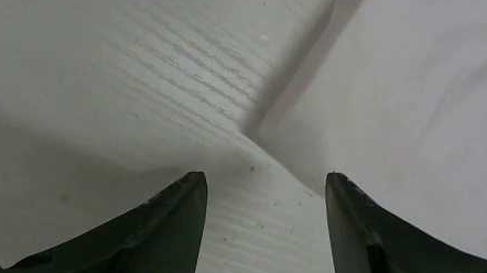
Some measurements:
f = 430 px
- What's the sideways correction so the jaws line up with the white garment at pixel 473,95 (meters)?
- Right 0.113 meters.
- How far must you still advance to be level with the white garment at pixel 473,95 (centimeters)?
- Approximately 8.4 centimeters.
